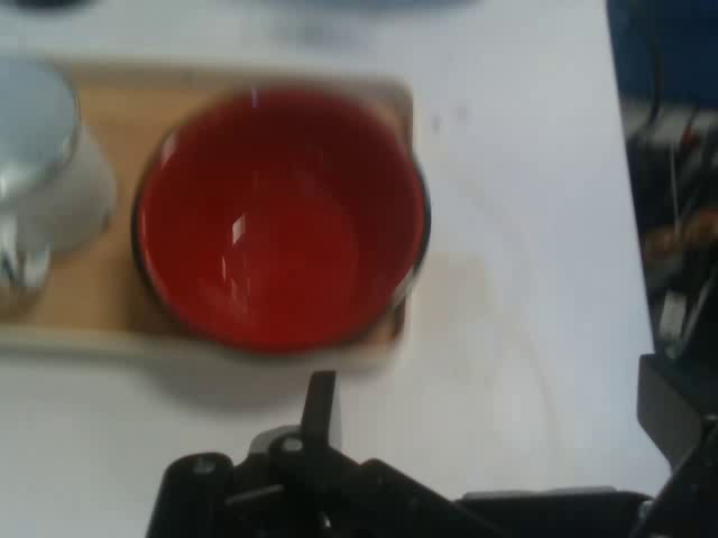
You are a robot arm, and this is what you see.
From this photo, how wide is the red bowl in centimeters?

14.9

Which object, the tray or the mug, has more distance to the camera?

tray

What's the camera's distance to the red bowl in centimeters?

39.2

